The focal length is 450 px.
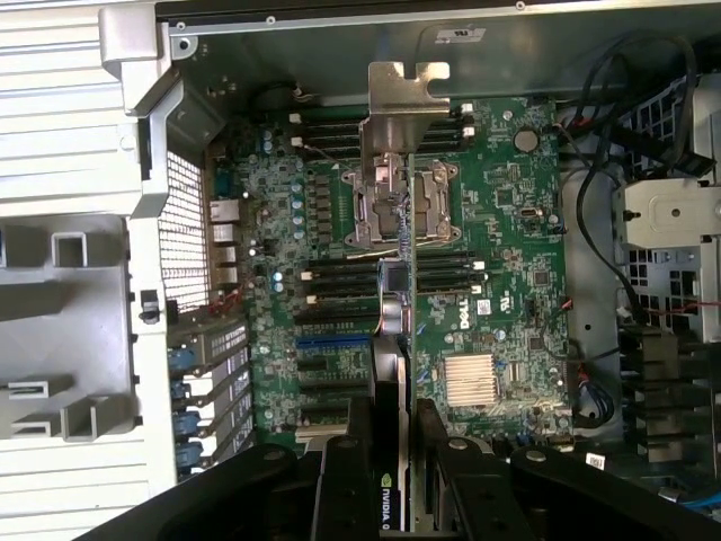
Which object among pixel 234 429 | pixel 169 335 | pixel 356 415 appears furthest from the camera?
pixel 234 429

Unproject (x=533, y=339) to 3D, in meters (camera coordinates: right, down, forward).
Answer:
(0.153, 0.058, 0.396)

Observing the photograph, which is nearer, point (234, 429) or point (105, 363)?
point (234, 429)

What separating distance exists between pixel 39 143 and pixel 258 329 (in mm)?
273

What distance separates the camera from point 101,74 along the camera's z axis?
412 millimetres

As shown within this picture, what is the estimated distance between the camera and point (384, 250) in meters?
0.387

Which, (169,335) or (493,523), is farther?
(169,335)

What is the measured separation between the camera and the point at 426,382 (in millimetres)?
397

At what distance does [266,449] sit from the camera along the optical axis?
4.32 inches

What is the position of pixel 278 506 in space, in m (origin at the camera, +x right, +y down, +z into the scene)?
(-0.019, 0.053, 0.101)

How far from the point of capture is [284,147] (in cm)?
39.2

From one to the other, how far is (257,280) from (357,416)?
0.274m

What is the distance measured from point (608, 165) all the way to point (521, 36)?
179 mm

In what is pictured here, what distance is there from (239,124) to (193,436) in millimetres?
260

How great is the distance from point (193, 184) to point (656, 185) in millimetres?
337

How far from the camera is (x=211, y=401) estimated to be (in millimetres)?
296

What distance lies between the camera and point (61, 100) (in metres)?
0.413

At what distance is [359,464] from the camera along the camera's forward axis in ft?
0.335

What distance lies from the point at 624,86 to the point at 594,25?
0.130 metres

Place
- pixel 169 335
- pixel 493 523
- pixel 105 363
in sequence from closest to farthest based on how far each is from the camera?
pixel 493 523
pixel 169 335
pixel 105 363

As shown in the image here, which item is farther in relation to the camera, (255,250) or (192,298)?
(255,250)

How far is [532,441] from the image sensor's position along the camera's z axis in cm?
39.3

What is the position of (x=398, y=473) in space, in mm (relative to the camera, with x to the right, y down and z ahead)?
(12, 64, 142)
